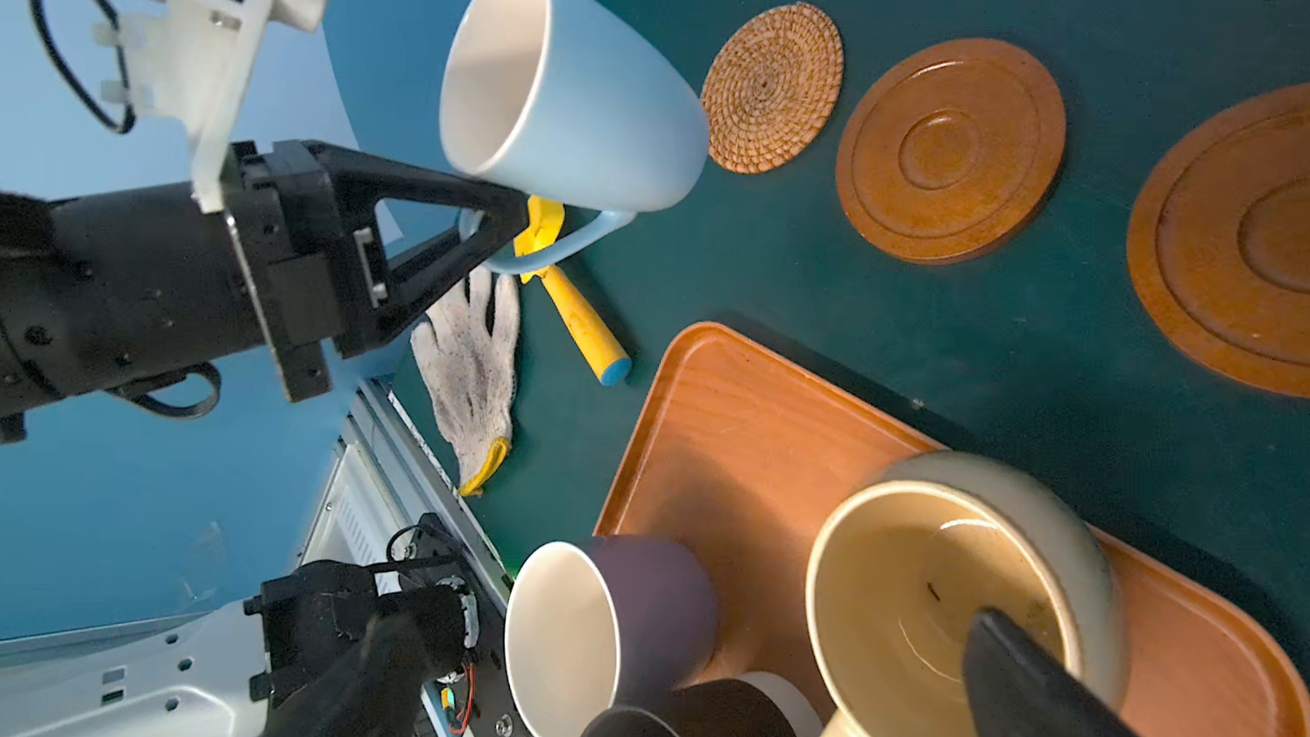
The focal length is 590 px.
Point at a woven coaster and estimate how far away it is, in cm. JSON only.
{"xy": [771, 86], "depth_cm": 38.1}
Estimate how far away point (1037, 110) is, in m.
0.275
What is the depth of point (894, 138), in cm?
31.8
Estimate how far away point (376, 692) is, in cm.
8.3
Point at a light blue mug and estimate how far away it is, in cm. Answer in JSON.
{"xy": [591, 109], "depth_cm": 22.1}
